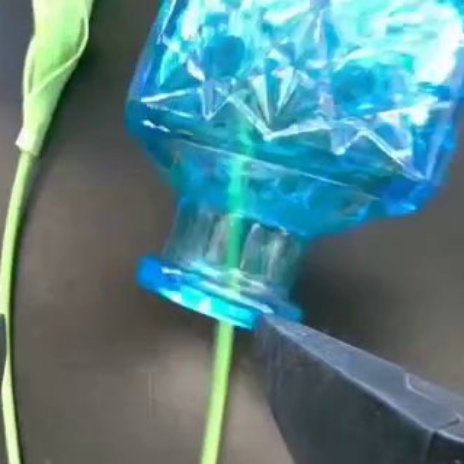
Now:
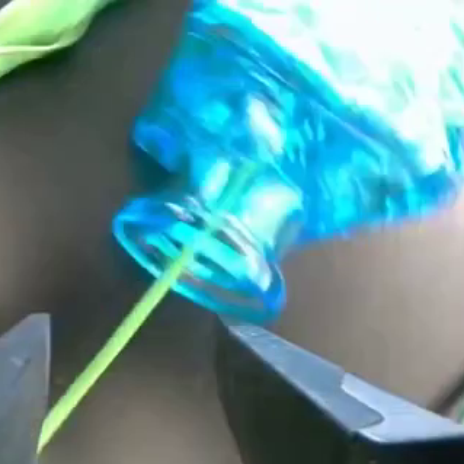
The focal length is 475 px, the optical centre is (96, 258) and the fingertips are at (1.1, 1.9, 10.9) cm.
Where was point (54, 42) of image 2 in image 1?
[77, 49]
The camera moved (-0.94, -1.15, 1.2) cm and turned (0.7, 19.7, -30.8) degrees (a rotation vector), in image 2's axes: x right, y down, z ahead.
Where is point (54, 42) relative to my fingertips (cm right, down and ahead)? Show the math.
Same point in image 1: (77, 49)
Lens distortion: small
Without the rotation = (77, 49) rotated by (-0.7, -19.7, 30.8) degrees = (30, 26)
Parallax in x = 30 - 54 = -24 px
Pixels from centre = 30 - 96 = -66 px
Depth = (focal length * move right - pixels from centre * move ahead) / parallax = (475 * (-0.94) - (-66) * 1.2) / (-24) = (-446.5 - (-79.2)) / (-24) = -367.3 / (-24) = 15.3 cm
Right of the camera = (x - centre x) * depth / focal length = (54 - 96) * 15.3 / 475 = -1.4 cm
Down from the camera = (y - centre y) * depth / focal length = (42 - 258) * 15.3 / 475 = -7.0 cm
Offset = (right, down, depth) - fingertips = (-1.4, -7.0, 15.3) - (1.1, 1.9, 10.9) = (-2.5, -8.9, 4.4) cm
Is that point where the fingertips would close? no
